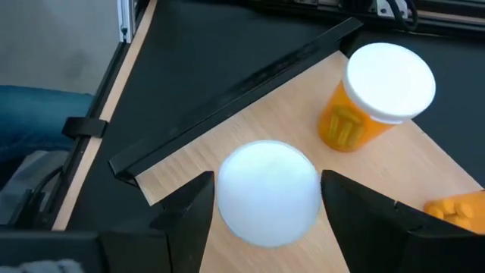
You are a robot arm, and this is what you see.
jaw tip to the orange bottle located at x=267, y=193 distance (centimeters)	1
